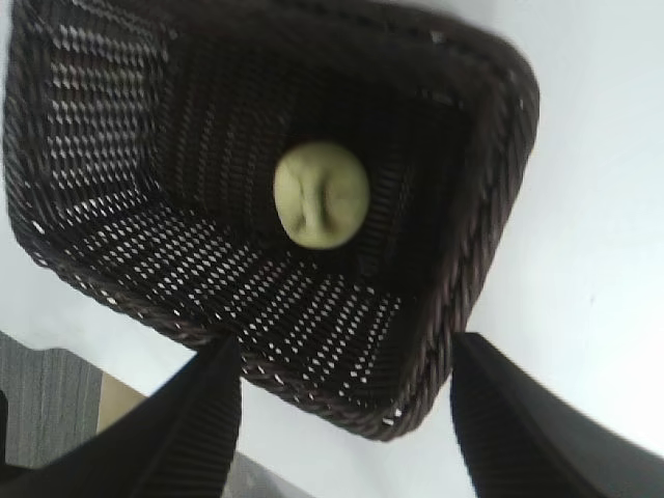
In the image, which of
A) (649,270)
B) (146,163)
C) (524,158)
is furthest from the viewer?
(146,163)

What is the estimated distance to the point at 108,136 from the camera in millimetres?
376

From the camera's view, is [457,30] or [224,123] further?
[224,123]

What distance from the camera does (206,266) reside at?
0.349 metres

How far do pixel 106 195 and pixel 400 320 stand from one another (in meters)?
0.225

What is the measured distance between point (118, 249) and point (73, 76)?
0.374 feet

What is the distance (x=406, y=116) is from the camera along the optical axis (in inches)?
12.56

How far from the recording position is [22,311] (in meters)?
0.522

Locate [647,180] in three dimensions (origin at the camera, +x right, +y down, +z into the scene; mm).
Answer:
(166, -31, 284)

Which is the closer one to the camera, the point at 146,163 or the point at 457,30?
the point at 457,30

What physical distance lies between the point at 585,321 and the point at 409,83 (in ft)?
0.560

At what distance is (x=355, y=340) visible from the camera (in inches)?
11.96

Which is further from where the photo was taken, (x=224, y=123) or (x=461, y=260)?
(x=224, y=123)

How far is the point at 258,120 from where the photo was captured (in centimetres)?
36.0

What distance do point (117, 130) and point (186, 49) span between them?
0.246 ft

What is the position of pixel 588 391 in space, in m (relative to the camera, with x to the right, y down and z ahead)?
(0.150, 0.091, 0.316)

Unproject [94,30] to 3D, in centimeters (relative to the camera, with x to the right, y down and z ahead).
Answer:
(-15.2, -13.1, 34.1)

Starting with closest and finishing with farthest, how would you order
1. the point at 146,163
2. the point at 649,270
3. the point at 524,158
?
the point at 524,158 < the point at 649,270 < the point at 146,163

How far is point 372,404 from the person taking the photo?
0.256 m

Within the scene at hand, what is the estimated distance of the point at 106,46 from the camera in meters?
0.351

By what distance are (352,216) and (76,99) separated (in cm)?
19.8

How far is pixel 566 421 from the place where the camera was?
0.269 feet

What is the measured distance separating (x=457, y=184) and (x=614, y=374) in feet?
0.465
